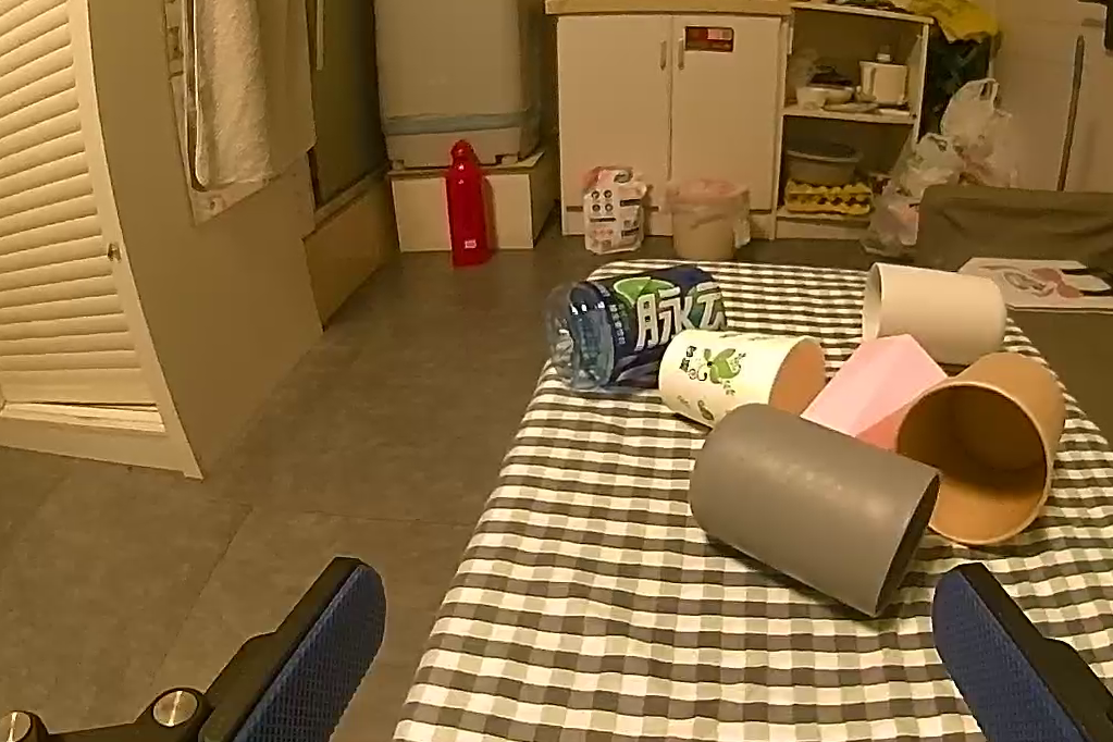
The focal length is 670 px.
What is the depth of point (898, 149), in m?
2.15
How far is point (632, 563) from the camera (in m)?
0.31
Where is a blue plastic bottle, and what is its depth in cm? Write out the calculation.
Position in the image: (611, 331)
Edges: (550, 345), (726, 317)
Span in pixels = sqrt((726 - 550)^2 + (345 - 317)^2) = 178 px
True span: about 11.8 cm
Depth = focal length * true span / span in pixels = 670 * 11.8 / 178 = 44.4 cm
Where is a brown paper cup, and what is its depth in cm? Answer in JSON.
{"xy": [986, 429], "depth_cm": 36.6}
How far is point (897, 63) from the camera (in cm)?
201.9
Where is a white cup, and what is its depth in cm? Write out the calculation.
Position in the image: (708, 374)
Edges: (659, 375), (822, 386)
Span in pixels = sqrt((822 - 659)^2 + (386 - 375)^2) = 163 px
True span: about 9.4 cm
Depth = focal length * true span / span in pixels = 670 * 9.4 / 163 = 38.6 cm
